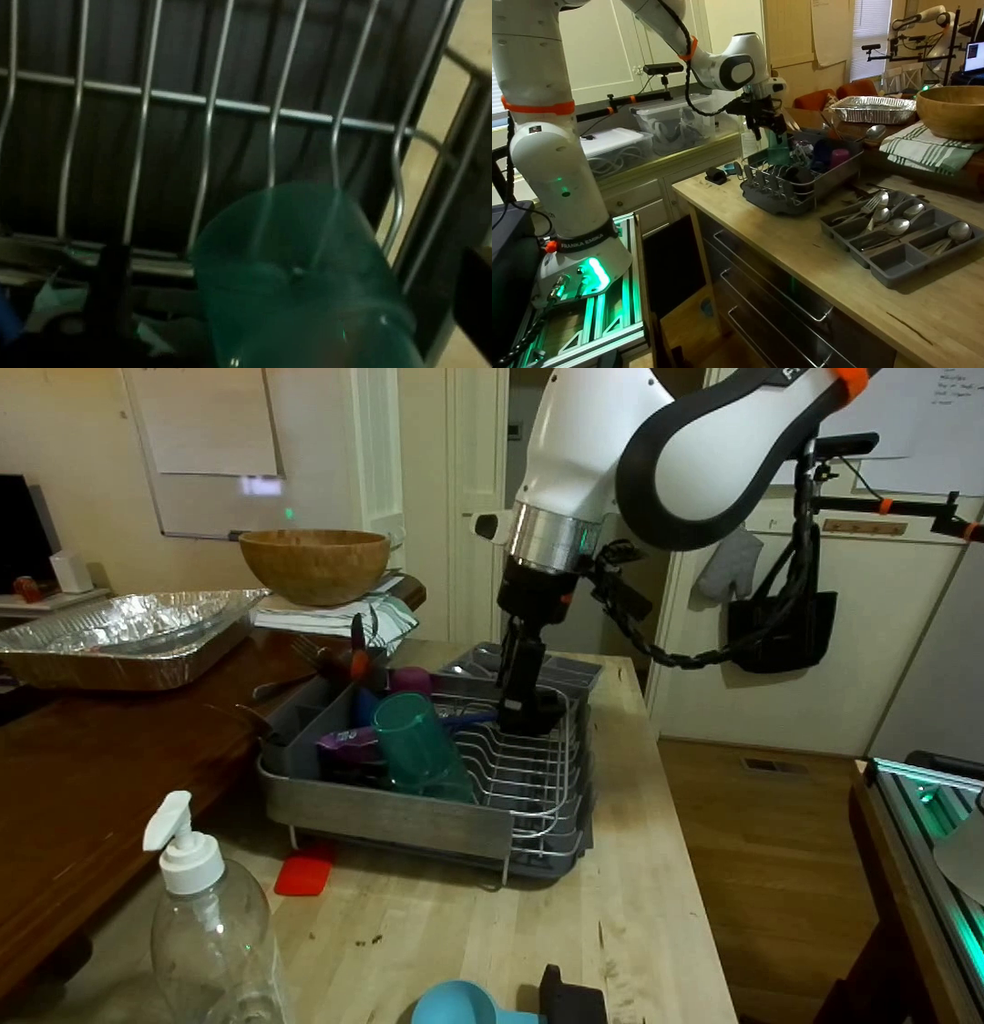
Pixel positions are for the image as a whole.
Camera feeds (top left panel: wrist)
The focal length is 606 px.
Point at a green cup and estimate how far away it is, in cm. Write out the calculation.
Pixel: (305, 307)
Edge pixels: (209, 335), (397, 283)
Size in pixels = sqrt((397 - 209)^2 + (335 - 283)^2) = 195 px
Physical size ≈ 8.0 cm
Distance = focal length * physical size / size in pixels = 606 * 8.0 / 195 = 24.9 cm
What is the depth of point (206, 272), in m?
0.275
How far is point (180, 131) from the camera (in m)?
0.313
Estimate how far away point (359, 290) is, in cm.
23.4
